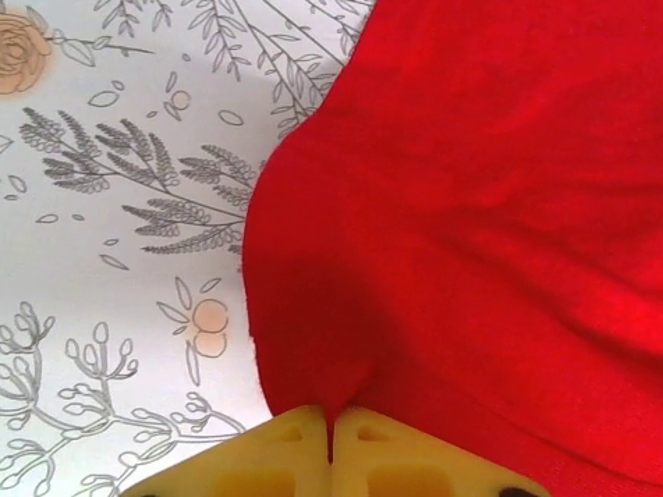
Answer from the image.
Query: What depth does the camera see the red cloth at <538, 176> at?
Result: 167 millimetres
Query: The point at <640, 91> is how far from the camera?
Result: 173 millimetres
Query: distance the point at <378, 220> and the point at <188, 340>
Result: 67 millimetres
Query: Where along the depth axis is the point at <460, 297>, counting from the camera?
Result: 160 millimetres
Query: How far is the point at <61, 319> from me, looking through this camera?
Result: 160 millimetres
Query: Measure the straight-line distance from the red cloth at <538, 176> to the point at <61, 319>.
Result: 150 millimetres
